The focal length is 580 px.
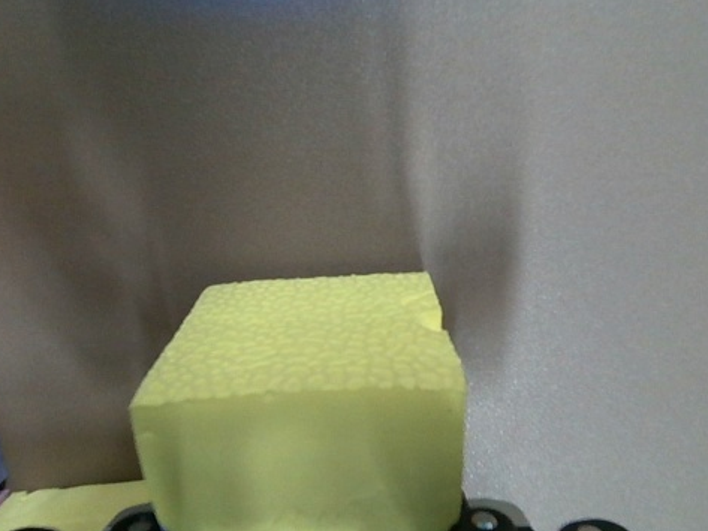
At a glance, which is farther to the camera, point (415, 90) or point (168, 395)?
point (415, 90)

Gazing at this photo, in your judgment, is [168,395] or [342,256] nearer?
[168,395]

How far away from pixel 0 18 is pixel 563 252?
161 millimetres

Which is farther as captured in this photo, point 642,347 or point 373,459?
point 642,347

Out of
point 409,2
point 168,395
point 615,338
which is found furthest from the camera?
point 615,338

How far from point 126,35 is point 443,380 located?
11.9 centimetres

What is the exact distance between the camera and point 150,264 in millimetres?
164

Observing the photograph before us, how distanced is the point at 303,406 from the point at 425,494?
0.029 m

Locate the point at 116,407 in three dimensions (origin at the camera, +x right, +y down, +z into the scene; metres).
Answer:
(-0.072, 0.043, 0.177)

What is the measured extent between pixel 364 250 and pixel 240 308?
0.040m

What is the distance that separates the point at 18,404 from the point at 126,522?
0.085m

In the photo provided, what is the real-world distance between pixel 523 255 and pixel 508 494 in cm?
7.7

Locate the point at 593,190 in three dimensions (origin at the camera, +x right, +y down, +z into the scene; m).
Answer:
(0.065, -0.020, 0.155)

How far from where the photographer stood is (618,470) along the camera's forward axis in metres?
0.177

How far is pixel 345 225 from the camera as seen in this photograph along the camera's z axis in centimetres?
16.0

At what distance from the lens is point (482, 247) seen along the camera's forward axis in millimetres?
160

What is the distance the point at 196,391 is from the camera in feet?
0.336

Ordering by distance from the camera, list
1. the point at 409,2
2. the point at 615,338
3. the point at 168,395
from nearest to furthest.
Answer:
the point at 168,395
the point at 409,2
the point at 615,338

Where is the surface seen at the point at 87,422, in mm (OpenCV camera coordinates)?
(-81, 48, 178)

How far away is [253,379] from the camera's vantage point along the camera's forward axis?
4.15 inches

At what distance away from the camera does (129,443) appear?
0.589ft

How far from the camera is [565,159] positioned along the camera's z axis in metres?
0.153

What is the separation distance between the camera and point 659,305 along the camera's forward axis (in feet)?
0.535
